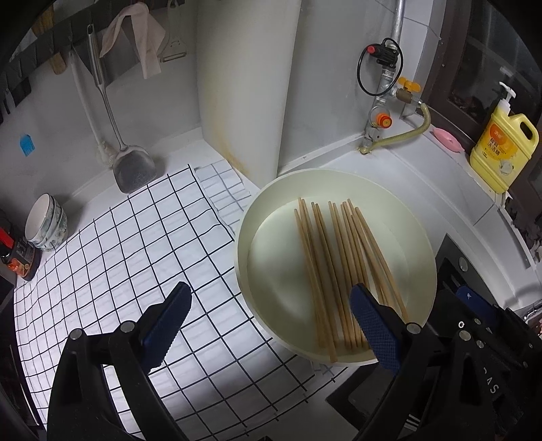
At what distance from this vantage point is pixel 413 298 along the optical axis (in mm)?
249

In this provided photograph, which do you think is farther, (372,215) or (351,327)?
(372,215)

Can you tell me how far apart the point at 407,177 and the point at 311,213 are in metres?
0.326

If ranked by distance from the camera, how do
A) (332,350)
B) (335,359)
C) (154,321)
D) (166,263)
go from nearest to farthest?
1. (154,321)
2. (335,359)
3. (332,350)
4. (166,263)

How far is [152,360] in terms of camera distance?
6.1cm

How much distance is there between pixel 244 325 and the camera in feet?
0.849

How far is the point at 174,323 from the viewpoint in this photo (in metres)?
0.084

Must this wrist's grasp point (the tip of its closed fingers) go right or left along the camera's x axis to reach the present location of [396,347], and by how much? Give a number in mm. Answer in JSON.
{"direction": "right", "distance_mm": 48}

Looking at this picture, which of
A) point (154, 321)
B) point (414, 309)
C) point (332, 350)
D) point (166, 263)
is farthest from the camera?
point (166, 263)

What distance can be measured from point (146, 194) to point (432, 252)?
512 mm

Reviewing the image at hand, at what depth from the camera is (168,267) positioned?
0.299 meters

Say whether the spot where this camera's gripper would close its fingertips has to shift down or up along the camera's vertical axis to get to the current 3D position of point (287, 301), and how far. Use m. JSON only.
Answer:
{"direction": "down", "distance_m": 0.064}

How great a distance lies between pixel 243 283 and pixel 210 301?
0.285 ft

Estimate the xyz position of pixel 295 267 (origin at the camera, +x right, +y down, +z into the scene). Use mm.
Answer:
(35, 58, 288)

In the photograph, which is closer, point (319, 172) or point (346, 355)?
point (346, 355)

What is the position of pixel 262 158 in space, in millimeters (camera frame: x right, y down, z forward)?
(-14, -116, 341)

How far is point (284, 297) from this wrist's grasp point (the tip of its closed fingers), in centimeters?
14.7

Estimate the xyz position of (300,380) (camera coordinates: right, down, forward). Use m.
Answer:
(0.039, 0.201, 0.216)

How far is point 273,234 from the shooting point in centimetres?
31.5

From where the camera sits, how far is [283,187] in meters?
0.317

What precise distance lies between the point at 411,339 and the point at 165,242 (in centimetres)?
35.2

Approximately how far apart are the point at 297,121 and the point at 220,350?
14.50 inches

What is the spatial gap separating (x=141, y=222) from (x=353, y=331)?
15.59 inches

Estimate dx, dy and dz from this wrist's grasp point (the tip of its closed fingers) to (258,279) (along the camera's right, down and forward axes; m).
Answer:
(-0.017, 0.037, 0.144)

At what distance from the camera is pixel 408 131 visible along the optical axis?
38.9 cm

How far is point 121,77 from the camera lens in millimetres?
246

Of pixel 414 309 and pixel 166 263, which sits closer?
pixel 414 309
